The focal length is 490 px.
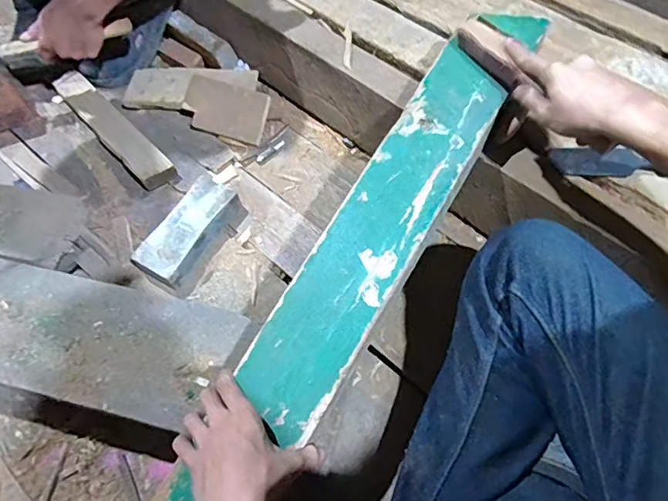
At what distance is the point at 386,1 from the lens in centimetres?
78.7

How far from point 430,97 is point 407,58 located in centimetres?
15.5

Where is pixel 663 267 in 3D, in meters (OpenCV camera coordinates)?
(0.361, 0.019, 0.537)

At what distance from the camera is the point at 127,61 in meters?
0.90

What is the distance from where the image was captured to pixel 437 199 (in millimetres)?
542

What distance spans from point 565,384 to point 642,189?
285 millimetres

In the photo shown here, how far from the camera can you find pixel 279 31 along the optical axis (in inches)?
29.90

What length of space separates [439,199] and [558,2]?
0.47 m

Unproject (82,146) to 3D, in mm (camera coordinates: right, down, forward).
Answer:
(-430, -178, 839)

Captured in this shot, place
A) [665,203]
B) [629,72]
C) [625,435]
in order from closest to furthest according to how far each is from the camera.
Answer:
[625,435] → [665,203] → [629,72]

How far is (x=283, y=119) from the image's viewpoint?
0.84 meters

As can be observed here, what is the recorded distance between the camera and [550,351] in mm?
457

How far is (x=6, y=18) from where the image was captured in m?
1.04

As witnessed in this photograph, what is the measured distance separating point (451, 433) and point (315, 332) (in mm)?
170

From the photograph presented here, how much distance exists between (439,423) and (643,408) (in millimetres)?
184

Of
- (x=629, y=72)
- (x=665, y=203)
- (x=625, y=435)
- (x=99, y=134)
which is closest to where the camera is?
(x=625, y=435)

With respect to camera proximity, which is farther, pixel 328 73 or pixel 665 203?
pixel 328 73

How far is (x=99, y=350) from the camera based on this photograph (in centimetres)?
57.2

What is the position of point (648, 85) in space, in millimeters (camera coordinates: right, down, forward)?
(430, -225, 671)

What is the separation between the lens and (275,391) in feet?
1.56

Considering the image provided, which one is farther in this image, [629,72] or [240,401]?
[629,72]

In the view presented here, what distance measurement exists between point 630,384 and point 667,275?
0.17 metres

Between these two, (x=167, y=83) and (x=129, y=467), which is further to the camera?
(x=167, y=83)
